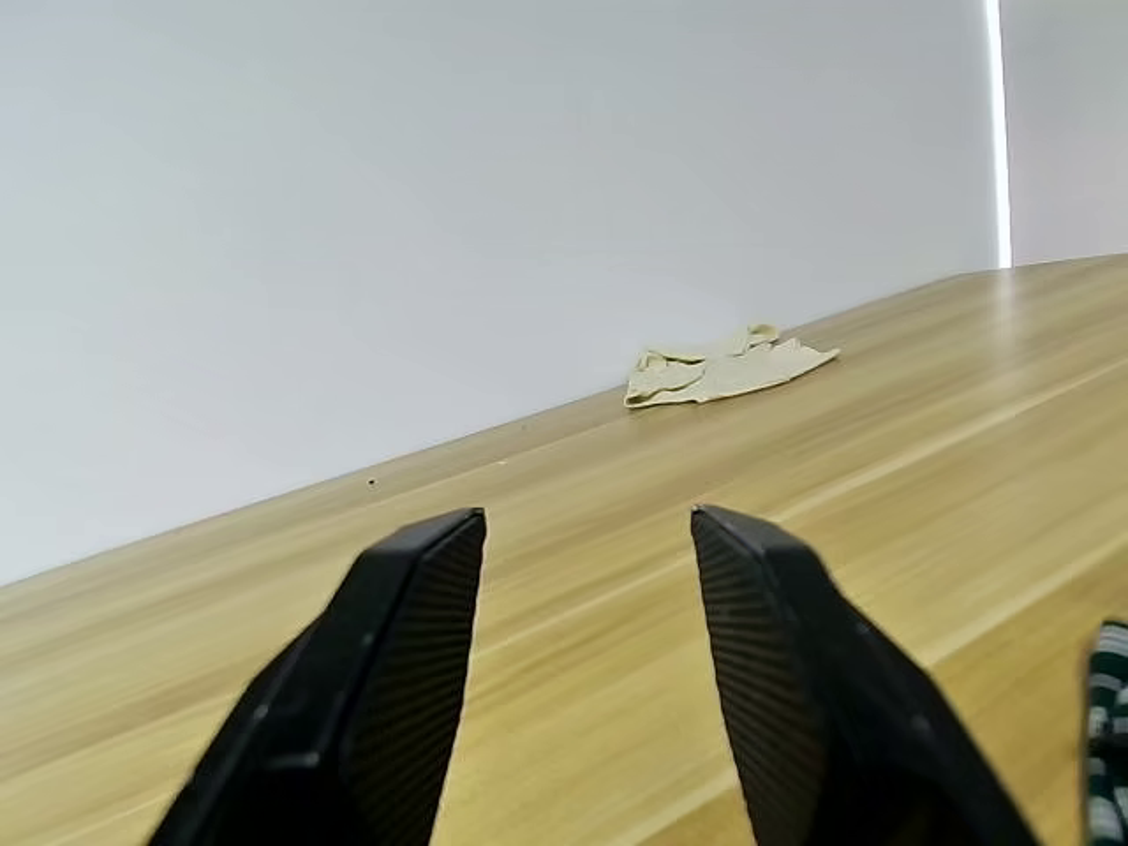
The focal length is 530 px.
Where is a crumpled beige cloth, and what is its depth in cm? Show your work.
Position in the image: (723, 371)
Edges: (626, 388), (808, 346)
Apparent size = √((808 - 626)² + (388 - 346)²) = 187 px
True size ≈ 21.5 cm
Distance from the camera = focal length × true size / apparent size = 530 × 21.5 / 187 = 60.9 cm
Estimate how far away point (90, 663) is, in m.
0.340
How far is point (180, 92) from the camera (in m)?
0.480
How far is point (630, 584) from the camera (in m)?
0.278
